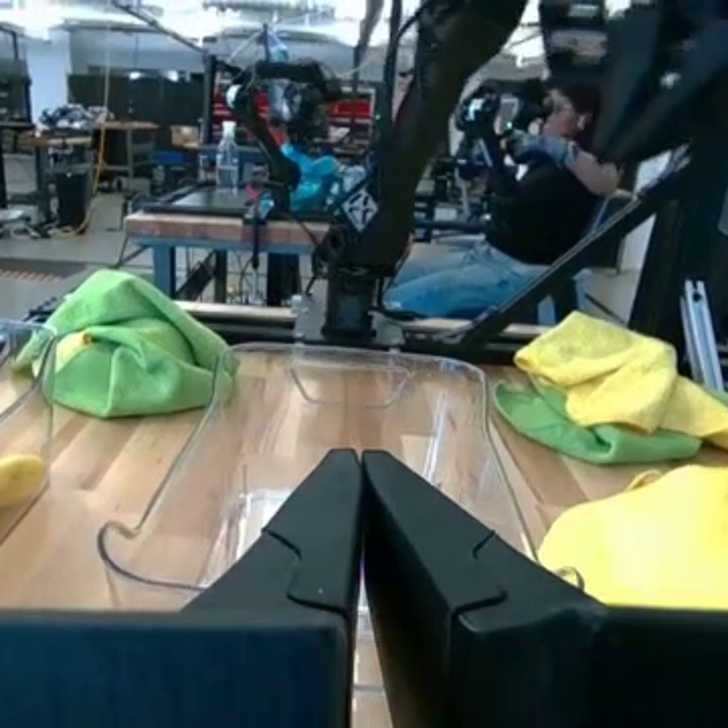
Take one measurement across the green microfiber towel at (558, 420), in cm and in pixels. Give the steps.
True size ≈ 15.8 cm
Endpoints: (494, 398), (672, 460)
Apparent size = √((672 − 494)² + (460 − 398)²) = 188 px
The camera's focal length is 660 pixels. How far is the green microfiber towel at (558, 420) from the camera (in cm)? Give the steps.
Distance from the camera = focal length × true size / apparent size = 660 × 15.8 / 188 = 55.5 cm
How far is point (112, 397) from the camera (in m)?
0.56
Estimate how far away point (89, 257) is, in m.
4.20
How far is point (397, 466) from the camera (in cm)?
9.7
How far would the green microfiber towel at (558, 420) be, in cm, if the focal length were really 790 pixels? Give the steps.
Distance from the camera = focal length × true size / apparent size = 790 × 15.8 / 188 = 66.4 cm
